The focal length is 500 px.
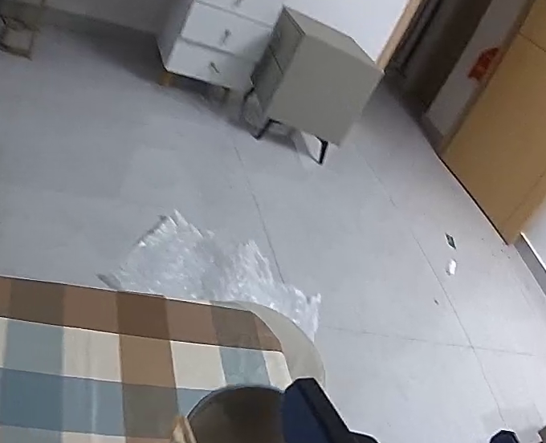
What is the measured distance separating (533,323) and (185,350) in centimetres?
208.8

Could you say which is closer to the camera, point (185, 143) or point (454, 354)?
point (454, 354)

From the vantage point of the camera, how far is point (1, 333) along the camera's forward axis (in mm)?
448

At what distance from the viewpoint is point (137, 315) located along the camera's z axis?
1.851 ft

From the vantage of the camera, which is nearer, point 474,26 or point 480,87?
point 480,87

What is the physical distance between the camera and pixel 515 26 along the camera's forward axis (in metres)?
2.720

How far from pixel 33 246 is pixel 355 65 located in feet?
4.371

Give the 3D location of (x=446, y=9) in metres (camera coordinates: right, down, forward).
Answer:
(1.646, -1.853, 3.963)

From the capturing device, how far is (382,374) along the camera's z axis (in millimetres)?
1274

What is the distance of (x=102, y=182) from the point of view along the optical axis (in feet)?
4.238

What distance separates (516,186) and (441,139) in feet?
2.508

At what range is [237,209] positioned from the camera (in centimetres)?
150.6

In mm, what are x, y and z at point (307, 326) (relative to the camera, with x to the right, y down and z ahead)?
(91, 258, 1230)

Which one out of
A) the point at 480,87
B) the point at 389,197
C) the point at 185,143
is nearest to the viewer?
the point at 185,143

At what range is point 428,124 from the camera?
352.5 centimetres

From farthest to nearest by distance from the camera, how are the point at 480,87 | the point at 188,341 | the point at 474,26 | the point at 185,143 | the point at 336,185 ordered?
the point at 474,26 > the point at 480,87 > the point at 336,185 > the point at 185,143 > the point at 188,341

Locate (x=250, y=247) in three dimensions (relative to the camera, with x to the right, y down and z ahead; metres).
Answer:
(-0.056, 0.066, 1.253)

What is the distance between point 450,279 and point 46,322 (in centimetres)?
172.7

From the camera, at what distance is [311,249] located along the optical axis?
153.9 centimetres

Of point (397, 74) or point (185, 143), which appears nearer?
point (185, 143)

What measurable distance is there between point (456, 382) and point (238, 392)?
4.289 feet

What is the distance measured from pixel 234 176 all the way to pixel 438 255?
0.951 meters

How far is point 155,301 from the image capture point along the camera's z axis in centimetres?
59.3
